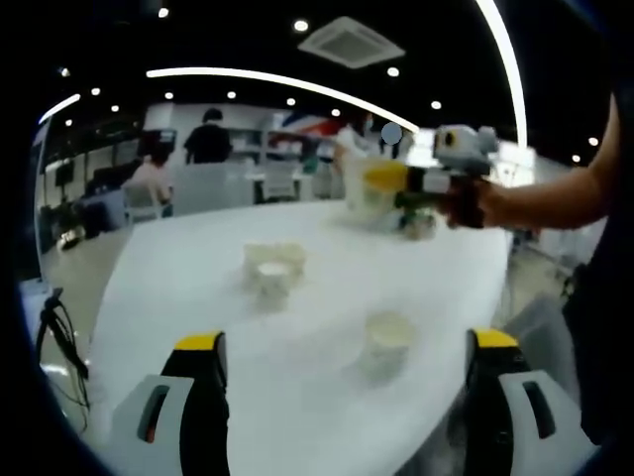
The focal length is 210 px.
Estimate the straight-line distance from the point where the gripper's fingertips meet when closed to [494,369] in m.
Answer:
0.095

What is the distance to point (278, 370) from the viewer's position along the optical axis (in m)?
0.257

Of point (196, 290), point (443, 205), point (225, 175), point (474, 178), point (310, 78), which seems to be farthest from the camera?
point (310, 78)

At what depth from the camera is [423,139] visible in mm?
5225

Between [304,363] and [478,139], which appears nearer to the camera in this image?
[478,139]

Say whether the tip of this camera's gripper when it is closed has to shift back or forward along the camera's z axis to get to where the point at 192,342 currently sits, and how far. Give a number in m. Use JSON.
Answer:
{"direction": "back", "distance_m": 0.044}

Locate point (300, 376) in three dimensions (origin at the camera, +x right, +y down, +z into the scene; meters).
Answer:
(-0.053, 0.187, 0.254)

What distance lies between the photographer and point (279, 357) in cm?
28.0

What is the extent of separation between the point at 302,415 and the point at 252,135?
18.421ft

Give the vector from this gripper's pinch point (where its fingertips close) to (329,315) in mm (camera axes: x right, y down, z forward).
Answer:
(-13, 87, 266)

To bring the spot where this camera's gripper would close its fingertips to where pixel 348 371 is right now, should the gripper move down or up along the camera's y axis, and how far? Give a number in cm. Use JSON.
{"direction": "down", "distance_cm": 13.7}

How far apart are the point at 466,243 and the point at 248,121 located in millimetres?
5401

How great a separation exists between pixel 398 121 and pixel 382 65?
8.377ft

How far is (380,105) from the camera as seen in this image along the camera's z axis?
4.617m

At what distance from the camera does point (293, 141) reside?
17.176ft

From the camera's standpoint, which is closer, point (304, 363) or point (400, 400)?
point (400, 400)

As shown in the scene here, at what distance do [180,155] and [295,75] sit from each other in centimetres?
309.2

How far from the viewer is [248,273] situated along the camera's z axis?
45.4cm

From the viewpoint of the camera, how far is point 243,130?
14.135 ft

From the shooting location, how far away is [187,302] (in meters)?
0.342

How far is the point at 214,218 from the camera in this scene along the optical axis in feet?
2.878

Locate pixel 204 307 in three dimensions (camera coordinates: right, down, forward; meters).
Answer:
(-0.263, 0.126, 0.344)

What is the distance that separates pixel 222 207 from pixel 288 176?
214.7 cm

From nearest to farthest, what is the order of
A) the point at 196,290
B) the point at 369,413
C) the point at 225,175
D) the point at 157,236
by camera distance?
the point at 369,413 < the point at 196,290 < the point at 157,236 < the point at 225,175

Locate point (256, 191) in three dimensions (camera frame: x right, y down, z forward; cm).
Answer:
(-118.1, -75.4, 283.3)

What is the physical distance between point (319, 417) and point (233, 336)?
0.637 feet

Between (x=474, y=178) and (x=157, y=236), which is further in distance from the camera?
(x=157, y=236)
